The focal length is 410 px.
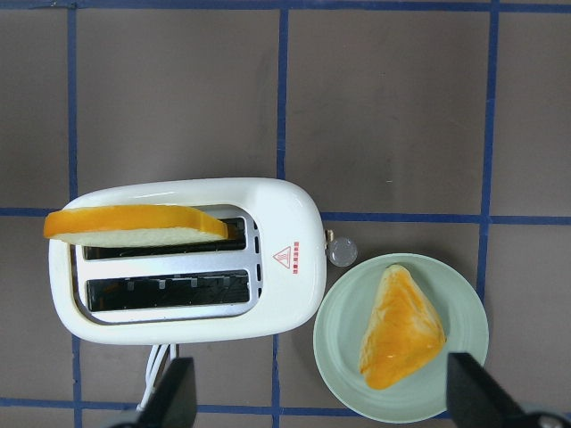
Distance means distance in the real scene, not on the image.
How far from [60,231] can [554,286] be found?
52.0 cm

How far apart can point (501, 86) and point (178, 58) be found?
37.3 centimetres

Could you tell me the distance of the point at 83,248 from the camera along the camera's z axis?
1.087ft

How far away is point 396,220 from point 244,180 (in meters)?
0.228

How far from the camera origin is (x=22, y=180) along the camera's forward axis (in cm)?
48.8

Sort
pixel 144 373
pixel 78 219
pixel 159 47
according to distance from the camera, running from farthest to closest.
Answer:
pixel 144 373, pixel 159 47, pixel 78 219

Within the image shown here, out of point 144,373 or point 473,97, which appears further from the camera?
point 144,373

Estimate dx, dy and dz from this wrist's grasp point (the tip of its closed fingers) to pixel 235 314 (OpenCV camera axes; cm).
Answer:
(-5.5, 2.2, 16.9)

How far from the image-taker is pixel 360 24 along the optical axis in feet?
1.539

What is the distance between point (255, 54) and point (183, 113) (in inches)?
4.23

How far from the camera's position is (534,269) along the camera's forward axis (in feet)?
1.604

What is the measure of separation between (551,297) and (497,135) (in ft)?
0.670

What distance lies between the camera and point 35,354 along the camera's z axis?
0.507m

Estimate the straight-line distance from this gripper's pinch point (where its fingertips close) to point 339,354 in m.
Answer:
0.356

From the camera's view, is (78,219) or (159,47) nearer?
(78,219)

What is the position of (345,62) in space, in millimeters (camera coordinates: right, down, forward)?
(63, -170, 473)

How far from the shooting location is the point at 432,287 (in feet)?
1.598

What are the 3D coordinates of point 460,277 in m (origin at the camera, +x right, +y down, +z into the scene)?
(0.192, 0.075, 0.466)

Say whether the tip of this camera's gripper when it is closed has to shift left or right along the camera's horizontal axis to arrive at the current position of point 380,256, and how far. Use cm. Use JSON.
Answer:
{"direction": "right", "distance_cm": 9.0}

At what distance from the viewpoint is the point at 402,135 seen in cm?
47.9

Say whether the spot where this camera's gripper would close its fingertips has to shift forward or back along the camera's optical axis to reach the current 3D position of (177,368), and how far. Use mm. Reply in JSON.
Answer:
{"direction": "back", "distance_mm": 26}

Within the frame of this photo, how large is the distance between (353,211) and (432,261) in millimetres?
105

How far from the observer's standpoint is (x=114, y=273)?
33.0 centimetres

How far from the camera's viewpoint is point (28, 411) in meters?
0.513

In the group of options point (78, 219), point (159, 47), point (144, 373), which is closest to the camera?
point (78, 219)

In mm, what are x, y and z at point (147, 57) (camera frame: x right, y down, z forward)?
(-165, -177, 475)

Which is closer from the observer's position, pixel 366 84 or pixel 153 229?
pixel 153 229
